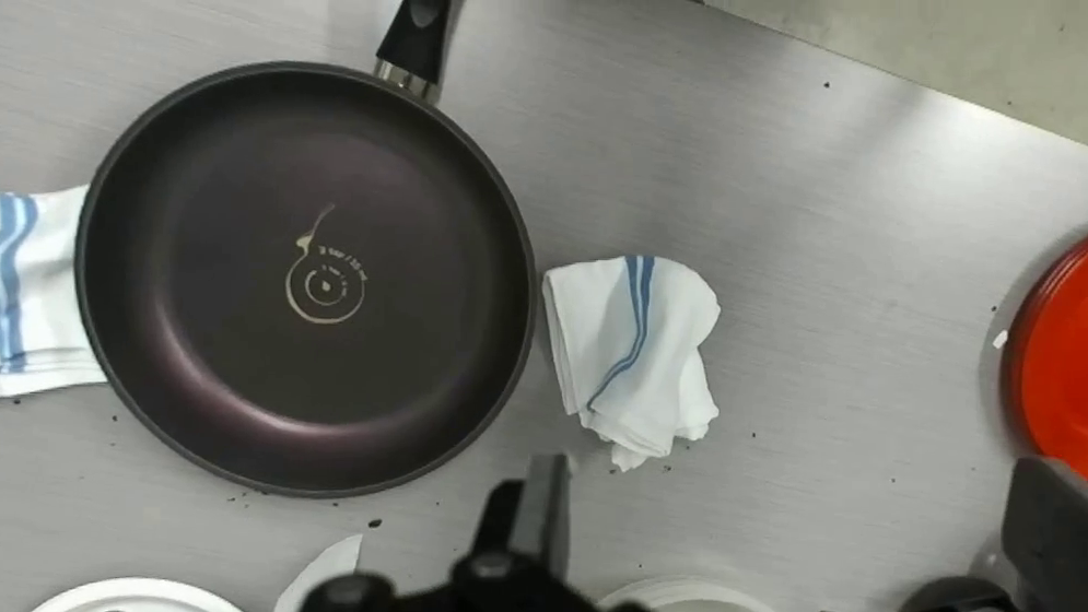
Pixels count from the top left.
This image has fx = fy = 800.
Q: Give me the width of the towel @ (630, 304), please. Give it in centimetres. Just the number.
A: 11.6
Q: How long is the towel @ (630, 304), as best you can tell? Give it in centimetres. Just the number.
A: 16.4
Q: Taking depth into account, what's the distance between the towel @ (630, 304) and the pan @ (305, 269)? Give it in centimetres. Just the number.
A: 24.9
